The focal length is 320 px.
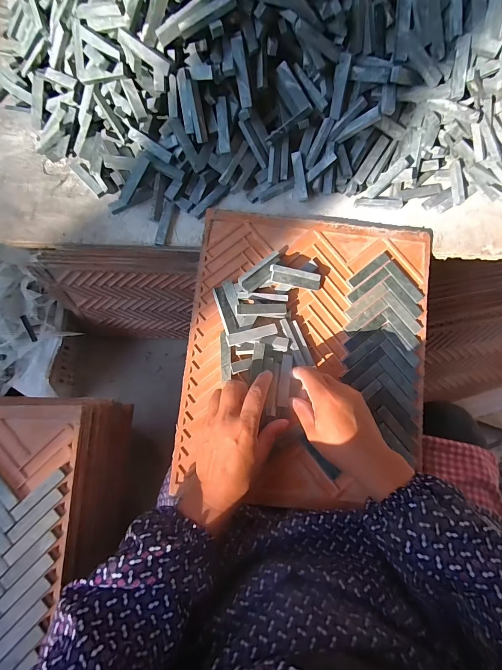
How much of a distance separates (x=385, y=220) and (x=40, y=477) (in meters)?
0.52

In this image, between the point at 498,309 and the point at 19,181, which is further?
the point at 498,309

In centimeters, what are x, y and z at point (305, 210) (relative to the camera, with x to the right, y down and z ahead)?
(7.4, -16.9, 43.3)

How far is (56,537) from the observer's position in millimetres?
336

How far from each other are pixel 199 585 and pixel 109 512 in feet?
0.66

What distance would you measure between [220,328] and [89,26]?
0.37 m

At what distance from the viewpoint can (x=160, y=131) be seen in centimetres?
39.4

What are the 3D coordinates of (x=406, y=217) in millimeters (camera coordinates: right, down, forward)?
(208, -157, 426)

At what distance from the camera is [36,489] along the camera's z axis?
343 mm

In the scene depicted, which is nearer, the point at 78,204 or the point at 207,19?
the point at 207,19

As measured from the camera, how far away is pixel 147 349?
85.7 centimetres

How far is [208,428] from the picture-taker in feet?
1.08

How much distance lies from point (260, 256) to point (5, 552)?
0.42 m

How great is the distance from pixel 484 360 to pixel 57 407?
2.641ft

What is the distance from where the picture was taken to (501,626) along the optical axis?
0.24 metres

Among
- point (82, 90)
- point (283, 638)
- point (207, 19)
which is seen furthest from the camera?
point (82, 90)

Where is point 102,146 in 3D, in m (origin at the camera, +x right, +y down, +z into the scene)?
(-0.188, -0.239, 0.404)

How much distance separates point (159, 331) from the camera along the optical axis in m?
0.82

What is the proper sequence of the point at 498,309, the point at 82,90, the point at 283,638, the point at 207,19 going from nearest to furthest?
the point at 283,638 → the point at 207,19 → the point at 82,90 → the point at 498,309

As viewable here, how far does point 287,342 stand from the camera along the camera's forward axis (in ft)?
1.26

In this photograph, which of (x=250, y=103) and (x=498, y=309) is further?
(x=498, y=309)

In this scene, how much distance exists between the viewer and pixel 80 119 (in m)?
0.40

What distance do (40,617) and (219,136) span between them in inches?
21.69
